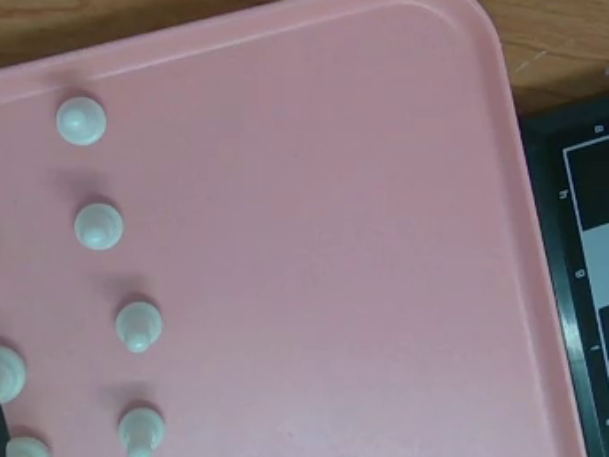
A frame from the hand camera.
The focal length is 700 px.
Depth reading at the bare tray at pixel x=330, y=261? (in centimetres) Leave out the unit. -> 25.7
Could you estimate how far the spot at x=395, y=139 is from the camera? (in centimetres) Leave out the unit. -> 25.4
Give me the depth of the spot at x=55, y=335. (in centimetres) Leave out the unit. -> 24.2
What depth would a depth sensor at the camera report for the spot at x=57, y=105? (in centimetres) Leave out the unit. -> 23.0
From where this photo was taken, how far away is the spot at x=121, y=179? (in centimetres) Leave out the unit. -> 23.8
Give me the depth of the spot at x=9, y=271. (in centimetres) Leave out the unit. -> 23.5
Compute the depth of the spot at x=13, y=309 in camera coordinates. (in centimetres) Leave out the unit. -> 23.8
